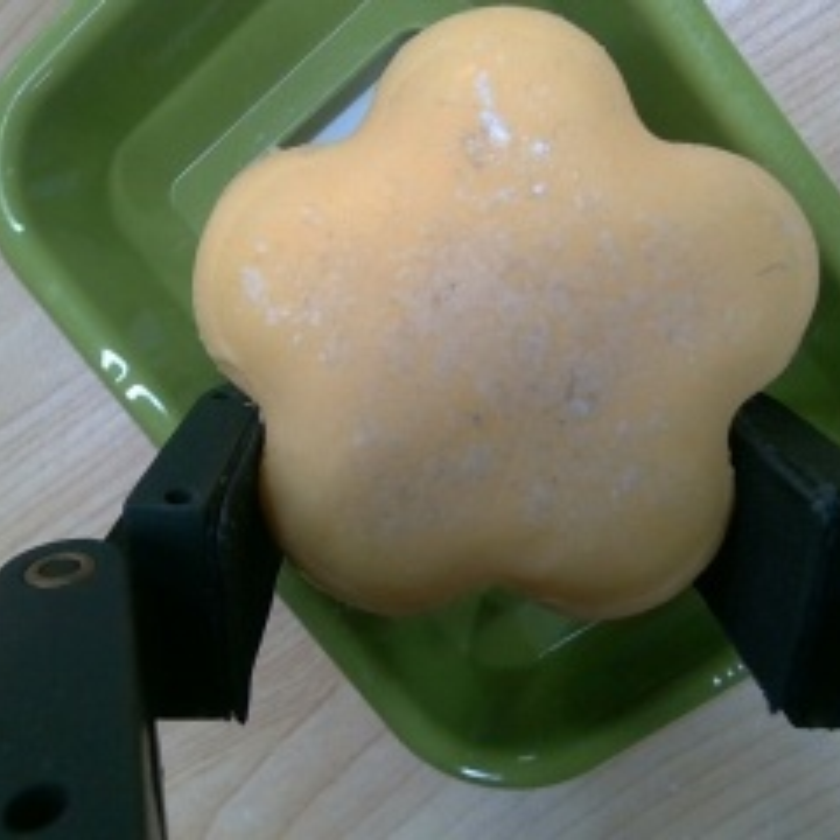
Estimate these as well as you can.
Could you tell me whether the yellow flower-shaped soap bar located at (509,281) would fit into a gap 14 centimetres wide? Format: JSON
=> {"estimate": true}
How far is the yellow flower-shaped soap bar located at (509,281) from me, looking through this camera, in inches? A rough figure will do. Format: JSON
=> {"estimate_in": 3}
